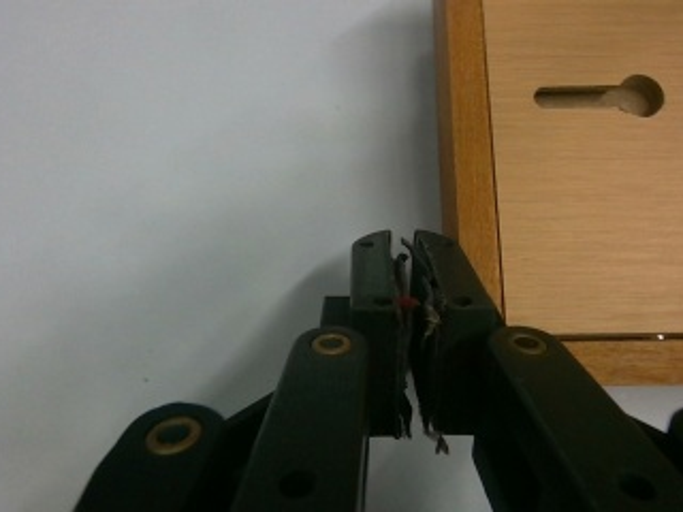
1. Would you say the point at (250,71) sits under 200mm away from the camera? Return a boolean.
True
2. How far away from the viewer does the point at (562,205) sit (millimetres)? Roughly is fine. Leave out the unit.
98
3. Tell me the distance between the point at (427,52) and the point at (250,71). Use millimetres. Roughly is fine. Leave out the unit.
56
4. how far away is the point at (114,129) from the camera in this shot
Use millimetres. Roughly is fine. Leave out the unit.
132
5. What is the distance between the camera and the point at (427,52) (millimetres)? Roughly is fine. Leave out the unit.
147
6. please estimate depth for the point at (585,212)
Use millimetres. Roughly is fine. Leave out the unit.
97
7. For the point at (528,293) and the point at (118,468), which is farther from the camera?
point at (528,293)
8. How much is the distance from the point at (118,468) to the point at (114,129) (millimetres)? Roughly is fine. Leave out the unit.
108
